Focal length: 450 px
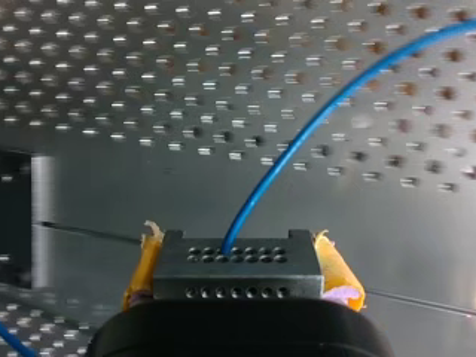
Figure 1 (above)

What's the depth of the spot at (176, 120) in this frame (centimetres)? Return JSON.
{"value_cm": 28.0}
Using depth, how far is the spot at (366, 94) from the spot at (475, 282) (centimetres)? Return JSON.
{"value_cm": 12.2}
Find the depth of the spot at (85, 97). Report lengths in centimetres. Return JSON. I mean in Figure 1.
{"value_cm": 29.2}
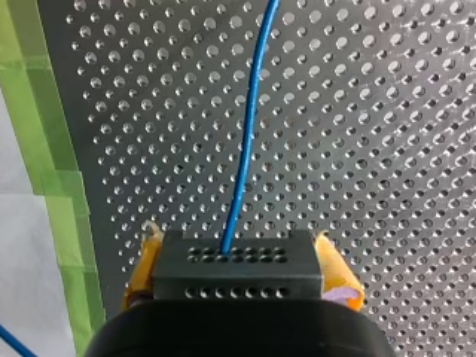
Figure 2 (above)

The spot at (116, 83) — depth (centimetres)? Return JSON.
{"value_cm": 37.5}
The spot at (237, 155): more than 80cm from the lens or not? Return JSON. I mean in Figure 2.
{"value": false}
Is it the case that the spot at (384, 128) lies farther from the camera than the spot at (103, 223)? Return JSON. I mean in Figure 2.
{"value": false}
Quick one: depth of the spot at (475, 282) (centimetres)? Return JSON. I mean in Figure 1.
{"value_cm": 25.5}
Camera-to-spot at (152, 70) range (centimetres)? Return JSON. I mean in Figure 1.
{"value_cm": 27.9}
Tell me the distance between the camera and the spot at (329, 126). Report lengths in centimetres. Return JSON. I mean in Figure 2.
{"value_cm": 37.5}
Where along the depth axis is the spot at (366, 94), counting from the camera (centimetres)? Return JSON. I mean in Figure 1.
{"value_cm": 25.3}
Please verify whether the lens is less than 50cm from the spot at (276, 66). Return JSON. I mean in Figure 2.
{"value": true}
